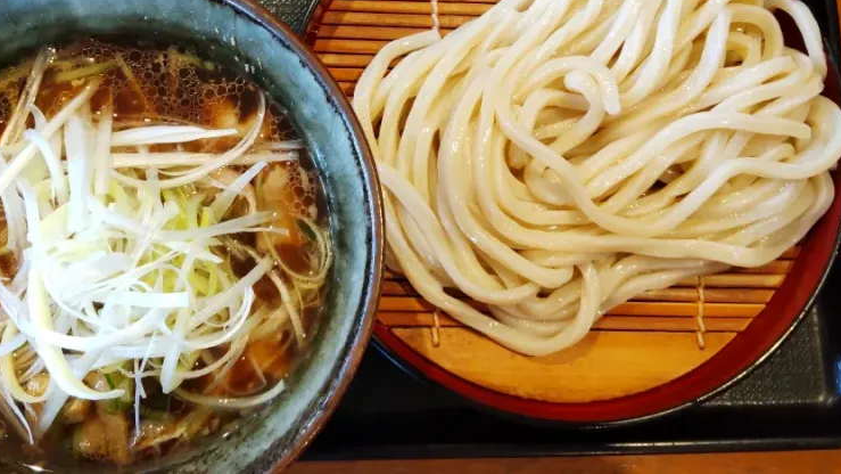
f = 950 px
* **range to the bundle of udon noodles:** 394 mm.
